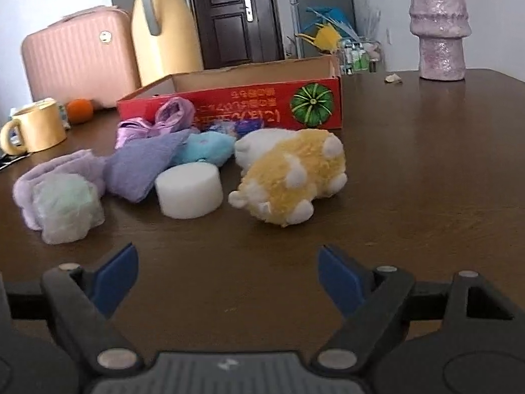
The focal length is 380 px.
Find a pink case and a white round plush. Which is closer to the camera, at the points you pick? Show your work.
Pink case: at (84, 55), depth ≈ 80.6 cm
White round plush: at (190, 189), depth ≈ 32.6 cm
Compare the depths: 32.6 < 80.6
Closer to the camera: white round plush
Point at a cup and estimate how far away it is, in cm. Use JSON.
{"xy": [36, 123], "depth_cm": 62.6}
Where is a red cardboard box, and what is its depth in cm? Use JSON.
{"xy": [296, 94], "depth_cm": 48.1}
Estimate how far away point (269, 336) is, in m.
0.19
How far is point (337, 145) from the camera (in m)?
0.30
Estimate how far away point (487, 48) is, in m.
0.79
